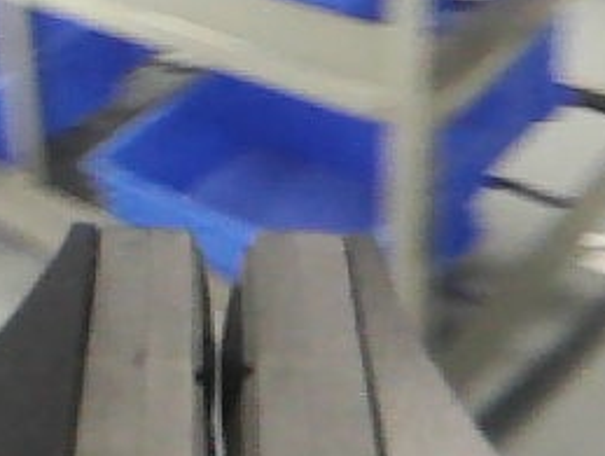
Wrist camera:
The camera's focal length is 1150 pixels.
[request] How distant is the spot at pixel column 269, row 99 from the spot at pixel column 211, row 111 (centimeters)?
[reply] 9
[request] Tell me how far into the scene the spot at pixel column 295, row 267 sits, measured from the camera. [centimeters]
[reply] 11
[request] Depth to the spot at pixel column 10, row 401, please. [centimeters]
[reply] 8
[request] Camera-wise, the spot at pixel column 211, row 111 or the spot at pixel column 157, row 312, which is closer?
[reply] spot at pixel column 157, row 312
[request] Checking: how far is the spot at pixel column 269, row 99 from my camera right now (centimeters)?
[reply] 169
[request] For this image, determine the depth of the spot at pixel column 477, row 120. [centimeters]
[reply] 151
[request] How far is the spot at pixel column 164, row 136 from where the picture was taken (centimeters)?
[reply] 163
